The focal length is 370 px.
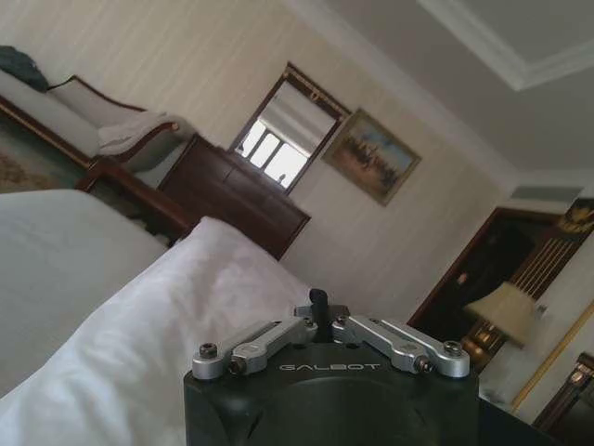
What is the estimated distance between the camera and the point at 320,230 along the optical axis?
3.586 meters

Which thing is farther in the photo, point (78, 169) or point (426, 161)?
point (426, 161)

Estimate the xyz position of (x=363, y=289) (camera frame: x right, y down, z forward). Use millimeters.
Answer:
(653, 625, 3708)

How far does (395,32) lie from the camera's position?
2.939 meters

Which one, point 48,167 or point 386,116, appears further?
point 386,116

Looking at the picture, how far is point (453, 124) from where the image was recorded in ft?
11.605

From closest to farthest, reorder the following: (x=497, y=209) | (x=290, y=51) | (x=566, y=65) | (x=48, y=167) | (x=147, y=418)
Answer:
(x=147, y=418) < (x=566, y=65) < (x=48, y=167) < (x=290, y=51) < (x=497, y=209)

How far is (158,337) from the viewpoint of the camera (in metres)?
0.505

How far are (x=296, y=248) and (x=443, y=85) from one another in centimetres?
197.7

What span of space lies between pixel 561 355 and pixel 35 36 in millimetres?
4580

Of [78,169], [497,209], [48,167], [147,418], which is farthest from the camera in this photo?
[497,209]

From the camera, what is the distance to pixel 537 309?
8.382ft

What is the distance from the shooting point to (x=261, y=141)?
3375 mm

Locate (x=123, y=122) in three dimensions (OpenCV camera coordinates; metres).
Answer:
(-1.489, -0.898, 3.095)

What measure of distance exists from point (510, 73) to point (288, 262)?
2381mm

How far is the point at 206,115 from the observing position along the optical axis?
3318 mm

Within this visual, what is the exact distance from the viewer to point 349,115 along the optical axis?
342.7 cm

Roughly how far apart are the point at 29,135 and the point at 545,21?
3754 millimetres

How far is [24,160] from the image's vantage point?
245.5 cm

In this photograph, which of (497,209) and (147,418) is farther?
(497,209)

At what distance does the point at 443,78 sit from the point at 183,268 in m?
3.001

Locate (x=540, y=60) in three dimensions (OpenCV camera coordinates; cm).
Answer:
(161.7, -111.6, 242.7)

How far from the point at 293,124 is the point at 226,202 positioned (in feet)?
3.278
